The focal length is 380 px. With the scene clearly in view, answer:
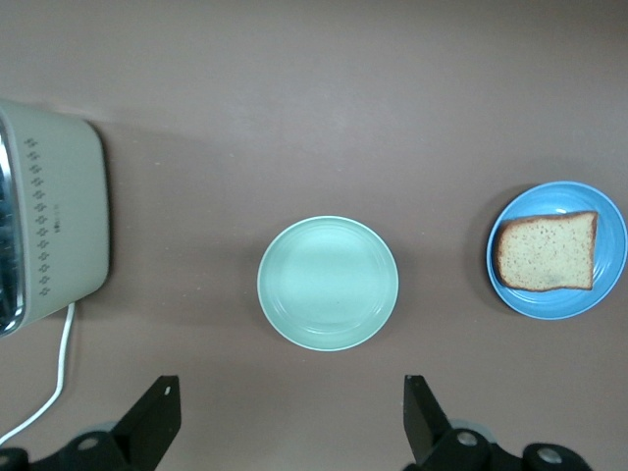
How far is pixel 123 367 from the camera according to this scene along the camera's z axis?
58.4 cm

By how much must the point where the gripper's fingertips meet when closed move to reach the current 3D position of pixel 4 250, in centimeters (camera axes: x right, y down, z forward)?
(-29.6, -5.1, 20.5)

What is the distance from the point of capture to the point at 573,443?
0.600 m

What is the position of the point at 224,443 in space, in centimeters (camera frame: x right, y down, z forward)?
(-14.9, 32.5, 60.4)

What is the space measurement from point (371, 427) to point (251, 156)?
454 millimetres

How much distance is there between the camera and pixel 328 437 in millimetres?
601

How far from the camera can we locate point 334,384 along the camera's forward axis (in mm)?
586

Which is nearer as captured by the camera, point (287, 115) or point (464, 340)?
point (287, 115)

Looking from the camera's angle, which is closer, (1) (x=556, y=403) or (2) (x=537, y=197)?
(2) (x=537, y=197)

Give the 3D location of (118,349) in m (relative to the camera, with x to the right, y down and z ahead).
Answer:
(-0.305, 0.169, 0.580)

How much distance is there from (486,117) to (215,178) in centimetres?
38.6

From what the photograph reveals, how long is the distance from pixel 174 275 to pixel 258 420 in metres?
0.264

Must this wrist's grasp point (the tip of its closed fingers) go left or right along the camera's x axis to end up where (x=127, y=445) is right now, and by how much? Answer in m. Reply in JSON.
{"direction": "left", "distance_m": 0.046}

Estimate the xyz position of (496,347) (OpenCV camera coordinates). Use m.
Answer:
(0.272, 0.164, 0.575)

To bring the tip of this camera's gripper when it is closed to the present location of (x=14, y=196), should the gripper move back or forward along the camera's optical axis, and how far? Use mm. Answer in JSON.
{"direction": "forward", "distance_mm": 203}

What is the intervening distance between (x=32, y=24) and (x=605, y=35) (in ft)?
2.508

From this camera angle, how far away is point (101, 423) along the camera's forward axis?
599 millimetres

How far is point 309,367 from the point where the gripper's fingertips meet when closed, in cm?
43.9

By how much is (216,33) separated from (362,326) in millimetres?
455

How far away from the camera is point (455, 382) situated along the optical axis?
584 millimetres

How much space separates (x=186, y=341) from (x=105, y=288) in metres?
0.144

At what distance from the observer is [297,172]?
0.536 m

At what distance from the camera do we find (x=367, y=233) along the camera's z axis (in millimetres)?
533

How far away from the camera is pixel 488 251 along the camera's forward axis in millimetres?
529

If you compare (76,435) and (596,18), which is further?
(76,435)
